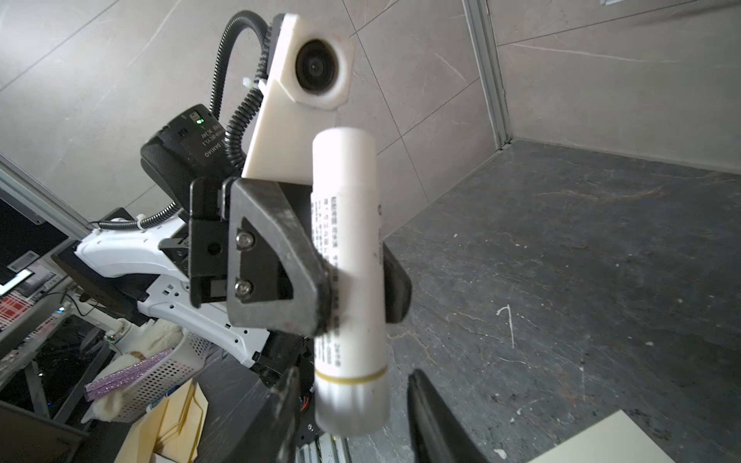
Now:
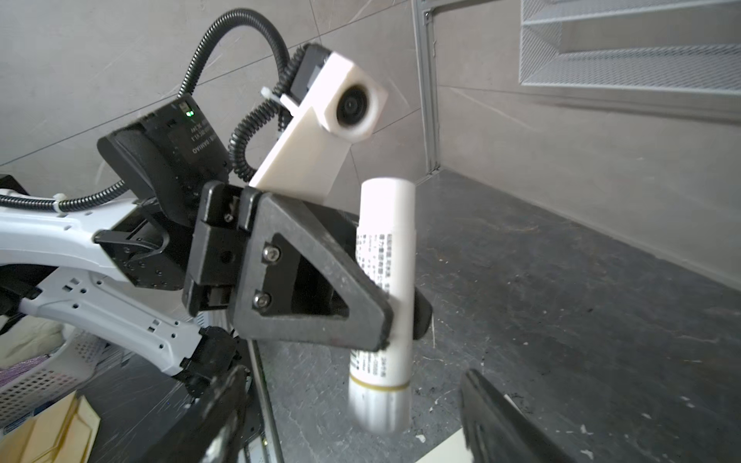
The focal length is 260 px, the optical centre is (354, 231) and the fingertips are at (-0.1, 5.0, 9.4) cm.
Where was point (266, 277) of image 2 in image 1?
[242, 264]
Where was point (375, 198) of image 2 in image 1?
[323, 157]
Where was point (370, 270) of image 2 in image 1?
[318, 242]
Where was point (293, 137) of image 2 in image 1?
[266, 118]
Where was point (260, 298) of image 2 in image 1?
[240, 286]
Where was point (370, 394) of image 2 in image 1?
[333, 387]
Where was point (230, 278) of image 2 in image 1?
[221, 269]
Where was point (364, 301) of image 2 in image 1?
[301, 277]
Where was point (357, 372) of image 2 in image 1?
[318, 362]
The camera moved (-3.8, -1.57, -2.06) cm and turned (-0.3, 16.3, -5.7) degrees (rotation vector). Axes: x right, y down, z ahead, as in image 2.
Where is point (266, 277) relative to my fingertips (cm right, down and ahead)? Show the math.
Match in image 1: (242, 264)
Lens distortion: small
With the camera's turn undone = (242, 264) rotated by (0.3, -16.3, 5.7) degrees = (136, 251)
Shift in x = 136 − 266 = -130 px
Pixels from centre = 136 − 354 = -218 px
Depth = (focal length × move right − pixels from centre × move ahead) ÷ shift = (260 × (-3.8) − (-218) × (-2.06)) ÷ (-130) = (-988 − 449.08) ÷ (-130) = -1437.08 ÷ (-130) = 11.1 cm
Right of the camera ≈ -3.7 cm
Down from the camera ≈ 1.8 cm
Offset = (right, down, depth) − fingertips = (-3.7, 1.8, 11.1) − (-0.1, 5.0, 9.4) = (-3.6, -3.2, 1.7) cm
Between the fingers? no
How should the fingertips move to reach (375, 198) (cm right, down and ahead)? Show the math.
Match in image 1: (323, 157)
Lens distortion: small
With the camera's turn undone = (323, 157) rotated by (0.3, -16.3, 5.7) degrees = (252, 143)
Shift in x = 252 − 375 = -123 px
Pixels from centre = 252 − 354 = -102 px
Depth = (focal length × move right − pixels from centre × move ahead) ÷ shift = (260 × (-3.8) − (-102) × (-2.06)) ÷ (-123) = (-988 − 210.12) ÷ (-123) = -1198.12 ÷ (-123) = 9.7 cm
Right of the camera = (x − centre x) × depth ÷ focal length = (375 − 354) × 9.7 ÷ 260 = 0.8 cm
Down from the camera = (y − centre y) × depth ÷ focal length = (198 − 231) × 9.7 ÷ 260 = -1.2 cm
Offset = (right, down, depth) − fingertips = (0.8, -1.2, 9.7) − (-0.1, 5.0, 9.4) = (0.9, -6.2, 0.3) cm
Between the fingers? no
